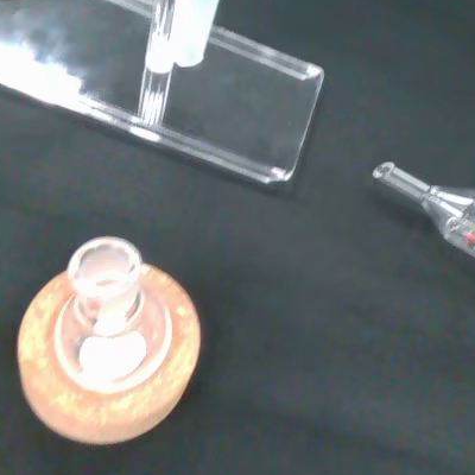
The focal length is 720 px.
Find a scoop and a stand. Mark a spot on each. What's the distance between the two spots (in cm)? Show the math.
Scoop: pixel (463, 223), depth ≈ 45.1 cm
Stand: pixel (160, 25), depth ≈ 41.8 cm
Offset in the image plane ≈ 21.4 cm
Depth offset = 45.1 − 41.8 = 3.3 cm
Distance = √(offset in the image plane² + depth offset²) = √(21.4² + 3.3²) = 21.7 cm
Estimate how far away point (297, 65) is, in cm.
49.3
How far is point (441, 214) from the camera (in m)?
0.45
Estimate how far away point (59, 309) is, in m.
0.33
